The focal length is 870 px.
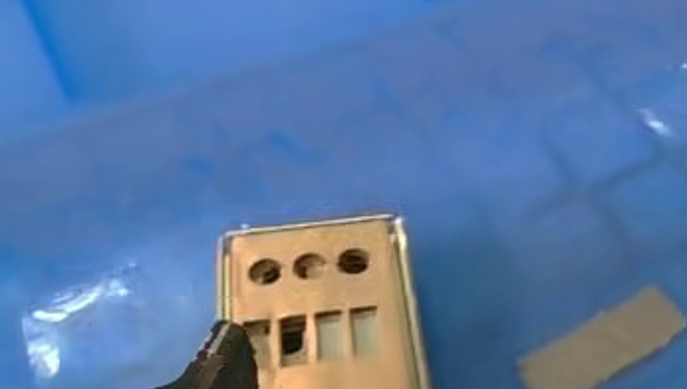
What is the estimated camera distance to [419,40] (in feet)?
1.10

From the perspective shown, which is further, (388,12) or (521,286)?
(388,12)

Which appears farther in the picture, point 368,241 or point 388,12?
point 388,12

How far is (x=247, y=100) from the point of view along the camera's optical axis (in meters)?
0.32

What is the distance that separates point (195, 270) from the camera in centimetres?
27.2

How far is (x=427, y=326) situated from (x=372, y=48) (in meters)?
0.13

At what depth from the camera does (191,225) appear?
0.935 ft

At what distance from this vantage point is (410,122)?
1.010 ft

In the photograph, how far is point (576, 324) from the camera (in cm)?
24.3

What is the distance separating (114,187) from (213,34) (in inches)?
2.48

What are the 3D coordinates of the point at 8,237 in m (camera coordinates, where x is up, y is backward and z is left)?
(-0.015, -0.290, 0.102)

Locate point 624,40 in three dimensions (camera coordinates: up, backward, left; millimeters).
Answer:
(59, -326, -107)

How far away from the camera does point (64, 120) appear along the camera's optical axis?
1.045 feet

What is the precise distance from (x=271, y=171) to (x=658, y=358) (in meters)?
0.14

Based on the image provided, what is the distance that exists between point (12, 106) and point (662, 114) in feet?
0.72

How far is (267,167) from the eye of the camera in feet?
0.98

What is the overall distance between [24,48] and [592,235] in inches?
7.40

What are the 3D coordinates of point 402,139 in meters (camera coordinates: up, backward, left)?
(0.018, -0.302, -0.021)

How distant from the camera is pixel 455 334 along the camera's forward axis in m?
0.25

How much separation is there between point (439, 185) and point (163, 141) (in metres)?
0.10
